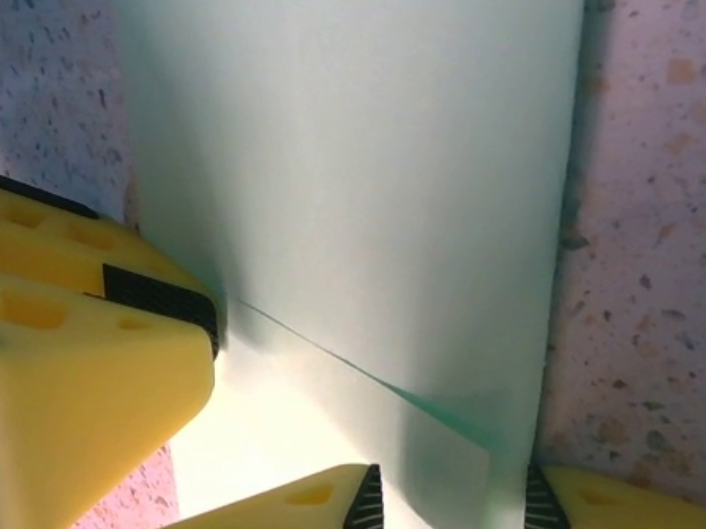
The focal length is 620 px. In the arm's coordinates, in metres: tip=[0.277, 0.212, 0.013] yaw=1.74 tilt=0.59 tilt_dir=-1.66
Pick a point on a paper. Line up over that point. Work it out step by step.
Paper: pixel (349, 52)
Spot straight below the gripper: (471, 476)
Offset right in the image ≈ -0.021 m
Offset up in the image ≈ 0.063 m
Image right, in the arm's axes = (cos(yaw), sin(yaw)) = (cos(1.74), sin(1.74)) = (-0.168, 0.986)
Image up, in the arm's axes = (-sin(yaw), cos(yaw)) = (-0.986, -0.168)
Move = offset right · image right + offset up · image up = -0.021 · (-0.168, 0.986) + 0.063 · (-0.986, -0.168) = (-0.059, -0.031) m
Goal = tip + move = (0.277, 0.212) + (-0.059, -0.031) = (0.218, 0.181) m
Distance to move = √((-0.059)² + (-0.031)²) = 0.067 m
Lined up before moving (within 0.02 m)? 0.067 ≥ 0.02, so no
